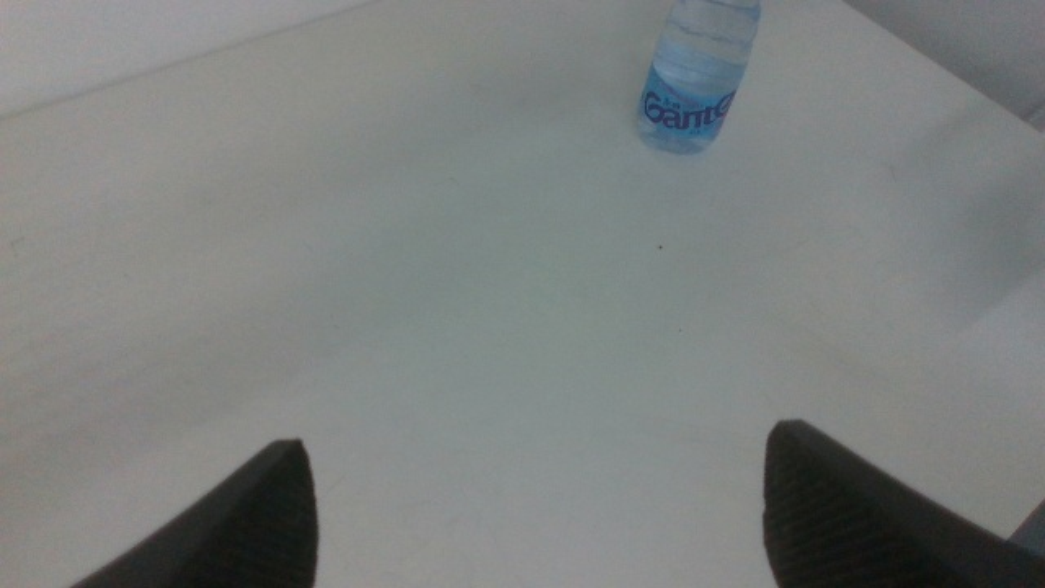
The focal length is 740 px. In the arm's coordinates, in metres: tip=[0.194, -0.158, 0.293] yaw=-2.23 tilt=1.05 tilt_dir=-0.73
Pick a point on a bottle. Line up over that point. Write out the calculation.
Bottle: pixel (694, 74)
Where the gripper would land: below the picture
Offset right in the picture ≈ 0.135 m
Offset up in the picture ≈ 0.373 m
Picture right, in the arm's axes = (cos(yaw), sin(yaw)) = (cos(-2.23), sin(-2.23)) = (-0.612, -0.790)
Picture up, in the arm's axes = (-sin(yaw), cos(yaw)) = (0.790, -0.612)
Move = offset right * picture right + offset up * picture up = 0.135 * (-0.612, -0.790) + 0.373 * (0.790, -0.612) = (0.212, -0.335) m
Goal = tip + move = (0.194, -0.158) + (0.212, -0.335) = (0.406, -0.493) m
Length of the move = sqrt(0.212^2 + (-0.335)^2) = 0.396 m
Lined up before moving (within 0.02 m)? 0.396 >= 0.02, so no
